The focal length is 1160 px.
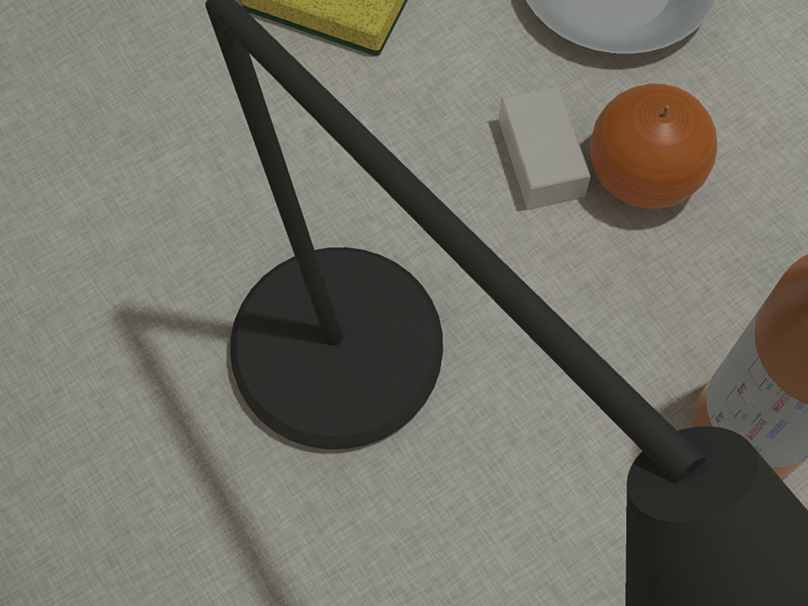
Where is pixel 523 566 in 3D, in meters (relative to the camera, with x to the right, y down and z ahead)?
(0.074, 0.163, 0.717)

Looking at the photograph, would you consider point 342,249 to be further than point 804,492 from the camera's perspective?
Yes

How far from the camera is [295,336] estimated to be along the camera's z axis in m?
0.759

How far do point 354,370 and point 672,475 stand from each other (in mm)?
415

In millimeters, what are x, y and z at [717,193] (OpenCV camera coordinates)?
(221, -77, 819)

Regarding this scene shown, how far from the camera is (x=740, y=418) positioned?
0.666 metres

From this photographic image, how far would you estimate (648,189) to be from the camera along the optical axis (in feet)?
2.505

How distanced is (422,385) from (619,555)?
0.161 m

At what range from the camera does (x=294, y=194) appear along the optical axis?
2.062ft

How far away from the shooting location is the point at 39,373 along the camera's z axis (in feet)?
2.527

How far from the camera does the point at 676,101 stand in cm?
76.0

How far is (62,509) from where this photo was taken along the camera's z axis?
2.407 ft

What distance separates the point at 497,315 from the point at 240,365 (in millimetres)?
174

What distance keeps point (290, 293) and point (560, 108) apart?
0.750 ft

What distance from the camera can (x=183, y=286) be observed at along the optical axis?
2.605ft

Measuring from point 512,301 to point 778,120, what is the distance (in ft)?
1.719

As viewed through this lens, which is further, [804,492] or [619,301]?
[619,301]

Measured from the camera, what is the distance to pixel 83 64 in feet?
2.843

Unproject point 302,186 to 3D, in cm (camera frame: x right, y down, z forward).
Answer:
(-7.2, -8.3, 82.4)

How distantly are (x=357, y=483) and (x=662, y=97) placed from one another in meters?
0.320
